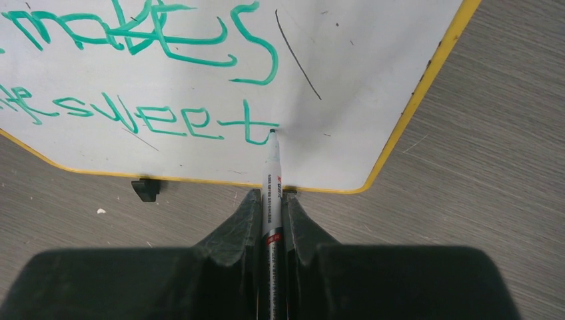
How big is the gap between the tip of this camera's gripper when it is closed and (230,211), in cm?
16.4

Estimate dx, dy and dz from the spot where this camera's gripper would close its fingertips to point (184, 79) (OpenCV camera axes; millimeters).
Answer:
(-47, -63, 3)

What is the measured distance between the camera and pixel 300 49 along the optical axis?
12.7cm

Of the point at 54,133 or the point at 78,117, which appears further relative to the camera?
the point at 54,133

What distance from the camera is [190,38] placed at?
128 mm

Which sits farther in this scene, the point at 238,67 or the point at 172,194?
the point at 172,194

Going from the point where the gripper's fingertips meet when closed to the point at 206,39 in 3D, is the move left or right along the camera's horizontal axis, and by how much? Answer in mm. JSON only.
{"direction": "left", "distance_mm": 29}

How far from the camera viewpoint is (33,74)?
0.161 m

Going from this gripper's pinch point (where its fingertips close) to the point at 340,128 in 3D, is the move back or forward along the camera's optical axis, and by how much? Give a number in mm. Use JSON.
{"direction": "forward", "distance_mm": 26}

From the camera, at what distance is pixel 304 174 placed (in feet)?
0.774

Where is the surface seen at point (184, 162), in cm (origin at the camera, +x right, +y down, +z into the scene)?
(-7.9, -0.1, 24.1)

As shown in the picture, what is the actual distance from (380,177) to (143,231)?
0.849ft

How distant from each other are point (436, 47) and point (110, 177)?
317mm

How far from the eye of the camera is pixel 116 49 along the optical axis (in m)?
0.138

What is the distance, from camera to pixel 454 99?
260mm

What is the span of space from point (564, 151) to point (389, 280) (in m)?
0.338

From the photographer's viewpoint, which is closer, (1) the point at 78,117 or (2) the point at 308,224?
(2) the point at 308,224

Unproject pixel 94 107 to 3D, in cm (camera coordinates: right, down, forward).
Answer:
(-11.9, -3.6, 18.4)

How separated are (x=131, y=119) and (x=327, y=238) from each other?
0.163 metres

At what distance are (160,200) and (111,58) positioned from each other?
0.192 meters

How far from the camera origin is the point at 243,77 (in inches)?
5.74

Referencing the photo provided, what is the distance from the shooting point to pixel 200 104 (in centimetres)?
17.0

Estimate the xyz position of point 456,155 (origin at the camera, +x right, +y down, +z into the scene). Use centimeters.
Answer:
(16.8, -0.8, 27.0)

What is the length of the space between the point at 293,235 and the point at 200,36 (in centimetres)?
9.5

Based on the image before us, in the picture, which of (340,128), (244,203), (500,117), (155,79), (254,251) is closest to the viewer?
(254,251)

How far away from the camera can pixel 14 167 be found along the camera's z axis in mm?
315

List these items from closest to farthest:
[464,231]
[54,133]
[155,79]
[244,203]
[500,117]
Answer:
[244,203]
[155,79]
[54,133]
[500,117]
[464,231]
